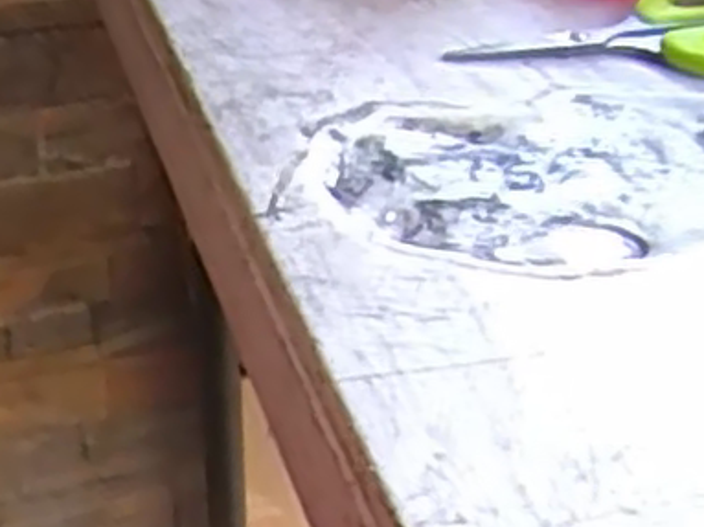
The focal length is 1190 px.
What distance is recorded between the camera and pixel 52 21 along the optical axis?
0.68 metres

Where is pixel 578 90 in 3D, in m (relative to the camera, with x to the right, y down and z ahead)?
(0.067, -0.051, 0.360)

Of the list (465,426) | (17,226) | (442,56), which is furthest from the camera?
(17,226)

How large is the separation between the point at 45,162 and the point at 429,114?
43.4cm

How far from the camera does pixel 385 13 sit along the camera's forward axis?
15.61 inches

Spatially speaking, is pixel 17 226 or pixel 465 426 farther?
pixel 17 226

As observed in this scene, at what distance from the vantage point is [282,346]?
282mm

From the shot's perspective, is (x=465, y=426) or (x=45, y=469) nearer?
(x=465, y=426)

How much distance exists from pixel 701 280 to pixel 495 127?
8.4 centimetres

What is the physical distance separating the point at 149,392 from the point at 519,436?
25.32 inches

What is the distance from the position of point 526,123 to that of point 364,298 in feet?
0.31

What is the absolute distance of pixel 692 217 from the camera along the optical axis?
31.4 cm

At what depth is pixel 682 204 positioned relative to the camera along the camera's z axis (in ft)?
1.05

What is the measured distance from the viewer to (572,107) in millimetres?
355

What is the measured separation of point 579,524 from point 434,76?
0.18m

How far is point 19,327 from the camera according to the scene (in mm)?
790

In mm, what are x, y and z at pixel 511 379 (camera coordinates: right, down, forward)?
(34, 25, 258)

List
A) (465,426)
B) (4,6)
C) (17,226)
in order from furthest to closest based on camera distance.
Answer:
1. (17,226)
2. (4,6)
3. (465,426)

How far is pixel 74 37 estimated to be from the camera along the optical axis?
0.69 meters

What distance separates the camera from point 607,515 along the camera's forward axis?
22.7 centimetres

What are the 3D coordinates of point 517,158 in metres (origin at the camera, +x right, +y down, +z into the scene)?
(0.046, -0.029, 0.336)

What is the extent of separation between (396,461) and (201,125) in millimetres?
147
